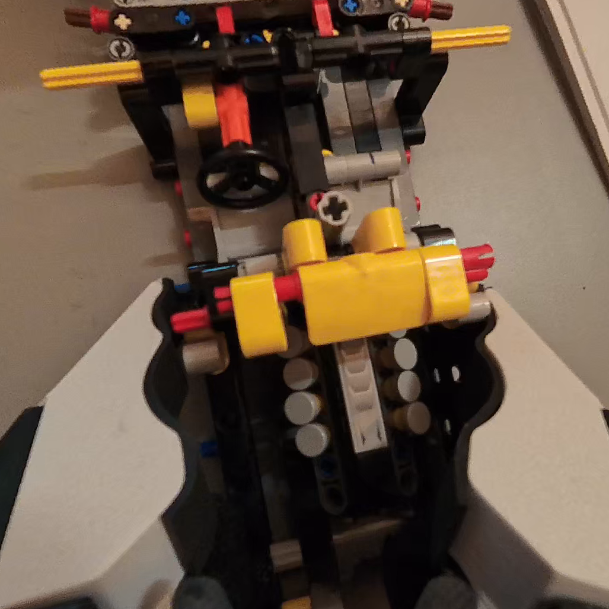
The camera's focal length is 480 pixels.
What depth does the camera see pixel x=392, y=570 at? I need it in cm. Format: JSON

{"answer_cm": 11.9}

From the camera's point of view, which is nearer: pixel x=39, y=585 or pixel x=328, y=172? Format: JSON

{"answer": "pixel x=39, y=585"}

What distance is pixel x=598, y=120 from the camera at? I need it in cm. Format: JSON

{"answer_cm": 17.4}

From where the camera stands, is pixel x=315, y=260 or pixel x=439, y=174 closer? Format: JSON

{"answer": "pixel x=315, y=260"}

